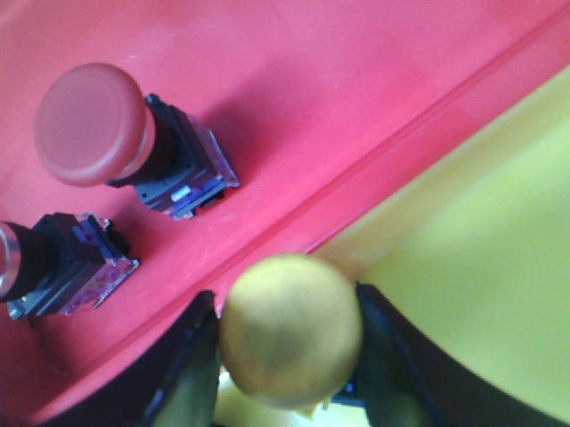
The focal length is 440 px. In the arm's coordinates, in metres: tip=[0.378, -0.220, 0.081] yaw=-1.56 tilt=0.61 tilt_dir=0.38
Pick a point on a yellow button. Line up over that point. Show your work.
Yellow button: at (289, 329)
Where the gripper would land: (293, 323)
Error right in the image ≈ 0.004 m
Error up in the image ≈ 0.000 m
Image right, in the arm's axes = (cos(yaw), sin(yaw)) = (cos(-1.56), sin(-1.56)) = (0.011, -1.000)
Image up, in the arm's axes = (-sin(yaw), cos(yaw)) = (1.000, 0.011)
Move = error right × image right + error up × image up = 0.004 × (0.011, -1.000) + 0.000 × (1.000, 0.011) = (0.000, -0.004) m
Target = tip + move = (0.378, -0.220) + (0.000, -0.004) = (0.378, -0.224) m
Distance to move = √(0.000² + (-0.004)²) = 0.004 m
Lined up to begin with (within 0.02 m)? 0.004 < 0.02, so yes
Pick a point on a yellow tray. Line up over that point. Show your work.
Yellow tray: at (482, 248)
Where the gripper would land: (293, 323)
Error right in the image ≈ 0.058 m
Error up in the image ≈ 0.023 m
Image right, in the arm's axes = (cos(yaw), sin(yaw)) = (cos(-1.56), sin(-1.56)) = (0.011, -1.000)
Image up, in the arm's axes = (-sin(yaw), cos(yaw)) = (1.000, 0.011)
Move = error right × image right + error up × image up = 0.058 × (0.011, -1.000) + 0.023 × (1.000, 0.011) = (0.024, -0.058) m
Target = tip + move = (0.378, -0.220) + (0.024, -0.058) = (0.402, -0.278) m
Distance to move = √(0.024² + (-0.058)²) = 0.063 m
Lined up to begin with (within 0.02 m)? 0.063 ≥ 0.02, so no
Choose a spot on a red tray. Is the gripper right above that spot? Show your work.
Red tray: at (267, 89)
Where the gripper would land: (293, 323)
Error right in the image ≈ -0.024 m
Error up in the image ≈ 0.099 m
Image right, in the arm's axes = (cos(yaw), sin(yaw)) = (cos(-1.56), sin(-1.56)) = (0.011, -1.000)
Image up, in the arm's axes = (-sin(yaw), cos(yaw)) = (1.000, 0.011)
Move = error right × image right + error up × image up = -0.024 × (0.011, -1.000) + 0.099 × (1.000, 0.011) = (0.099, 0.025) m
Target = tip + move = (0.378, -0.220) + (0.099, 0.025) = (0.477, -0.195) m
Distance to move = √(0.099² + 0.025²) = 0.102 m
Lined up (within 0.02 m)? 0.102 ≥ 0.02, so no
